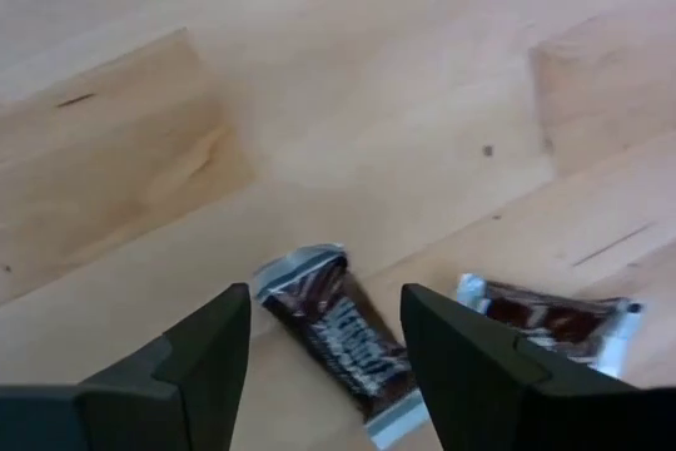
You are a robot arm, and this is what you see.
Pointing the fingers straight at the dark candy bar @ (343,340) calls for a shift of six millimetres to the right and nineteen millimetres down.
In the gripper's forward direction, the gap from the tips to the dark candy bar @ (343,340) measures eight millimetres.
